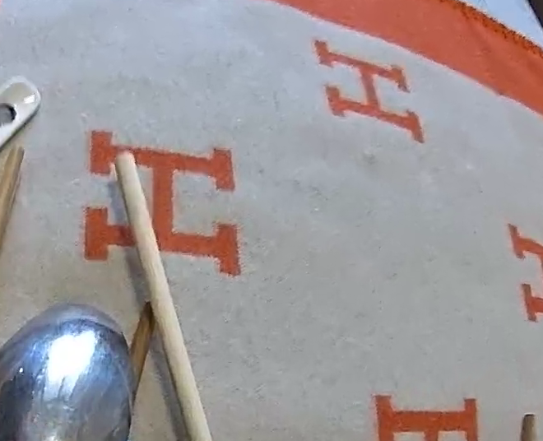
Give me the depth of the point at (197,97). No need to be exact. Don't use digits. Eighteen centimetres.
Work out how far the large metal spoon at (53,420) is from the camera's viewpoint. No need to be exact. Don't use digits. Eleven centimetres.
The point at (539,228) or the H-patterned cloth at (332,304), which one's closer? The H-patterned cloth at (332,304).
